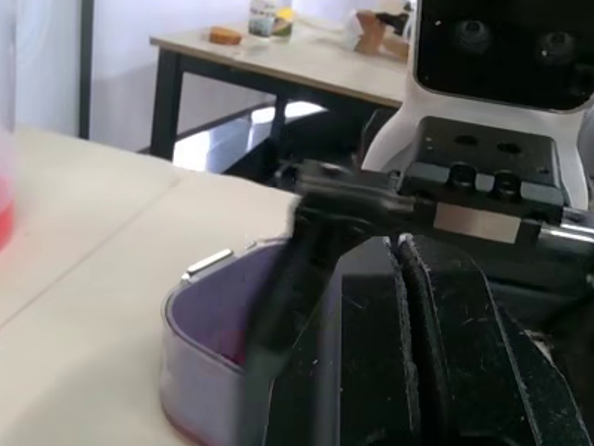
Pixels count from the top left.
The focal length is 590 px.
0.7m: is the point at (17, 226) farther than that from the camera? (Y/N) N
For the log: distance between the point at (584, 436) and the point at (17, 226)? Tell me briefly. Straight line: 0.540m.
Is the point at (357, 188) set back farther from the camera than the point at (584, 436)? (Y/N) Y
